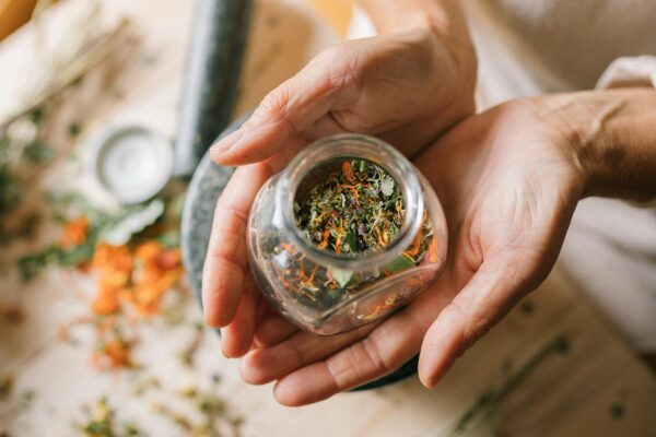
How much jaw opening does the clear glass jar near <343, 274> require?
3.2 inches

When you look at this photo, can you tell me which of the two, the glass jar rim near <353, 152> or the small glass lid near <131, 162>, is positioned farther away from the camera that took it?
the small glass lid

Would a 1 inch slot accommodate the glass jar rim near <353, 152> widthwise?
no

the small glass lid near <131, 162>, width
1.9 inches

